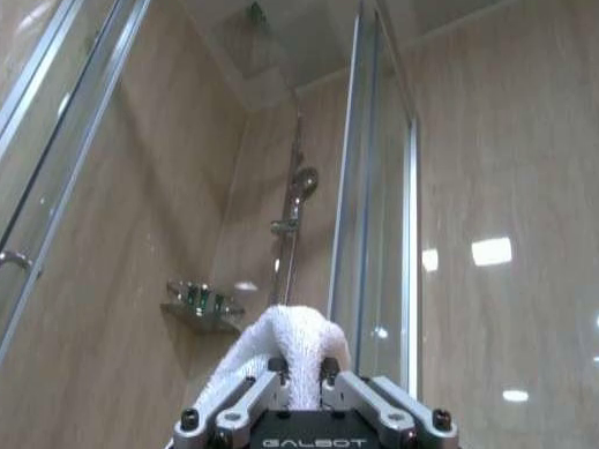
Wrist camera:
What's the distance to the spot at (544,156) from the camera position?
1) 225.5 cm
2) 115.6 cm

2)

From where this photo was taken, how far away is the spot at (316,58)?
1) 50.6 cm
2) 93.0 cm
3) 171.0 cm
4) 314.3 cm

3)

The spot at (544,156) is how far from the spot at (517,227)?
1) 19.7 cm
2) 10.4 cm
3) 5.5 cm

1)

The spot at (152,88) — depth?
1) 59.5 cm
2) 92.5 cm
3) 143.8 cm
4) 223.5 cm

3)

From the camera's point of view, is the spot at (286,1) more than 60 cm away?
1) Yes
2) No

1)

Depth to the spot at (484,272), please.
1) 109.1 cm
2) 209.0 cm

1)

